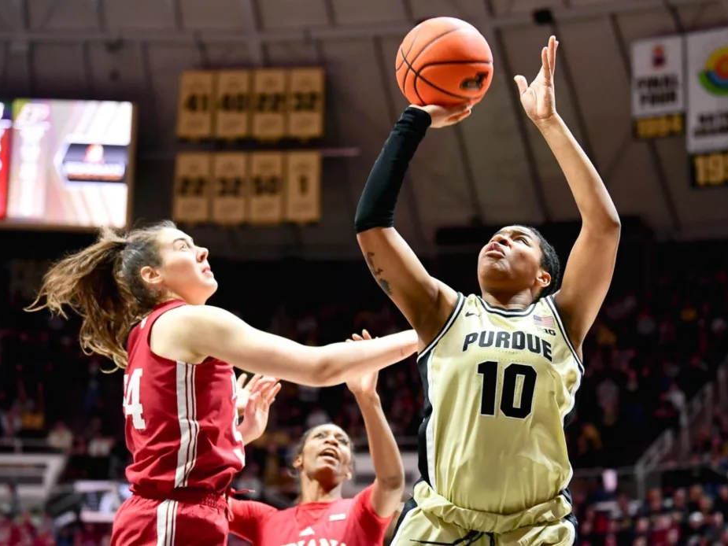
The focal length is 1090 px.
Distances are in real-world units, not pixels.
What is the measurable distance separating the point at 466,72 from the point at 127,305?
1.59 m

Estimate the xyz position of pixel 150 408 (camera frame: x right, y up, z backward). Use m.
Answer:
(-0.72, -0.46, -3.70)

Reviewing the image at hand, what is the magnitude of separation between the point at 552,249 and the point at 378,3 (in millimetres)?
16189

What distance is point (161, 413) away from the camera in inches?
145

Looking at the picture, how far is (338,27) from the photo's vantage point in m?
20.1

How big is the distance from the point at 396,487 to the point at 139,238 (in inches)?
65.4

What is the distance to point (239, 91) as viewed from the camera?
65.7 feet

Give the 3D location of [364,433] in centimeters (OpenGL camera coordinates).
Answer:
(1, -269, -1822)

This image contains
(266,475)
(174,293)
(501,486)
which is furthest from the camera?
(266,475)

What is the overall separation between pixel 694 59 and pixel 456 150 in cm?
515

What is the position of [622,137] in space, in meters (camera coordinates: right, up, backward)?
(4.76, 2.51, -20.05)

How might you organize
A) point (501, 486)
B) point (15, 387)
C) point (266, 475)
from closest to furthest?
point (501, 486) < point (266, 475) < point (15, 387)

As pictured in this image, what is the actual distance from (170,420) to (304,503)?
172 centimetres

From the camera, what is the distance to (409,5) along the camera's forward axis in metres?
19.2

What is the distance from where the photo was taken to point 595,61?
1940 centimetres

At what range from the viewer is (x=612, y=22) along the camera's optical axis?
18742 mm

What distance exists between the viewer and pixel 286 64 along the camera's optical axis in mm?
20934

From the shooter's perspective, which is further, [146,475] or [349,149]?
[349,149]

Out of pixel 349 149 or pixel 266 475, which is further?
pixel 349 149

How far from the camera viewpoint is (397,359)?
12.4 feet

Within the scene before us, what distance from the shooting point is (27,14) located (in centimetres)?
2045

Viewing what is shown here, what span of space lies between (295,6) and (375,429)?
16.0m

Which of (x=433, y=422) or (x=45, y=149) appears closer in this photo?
(x=433, y=422)
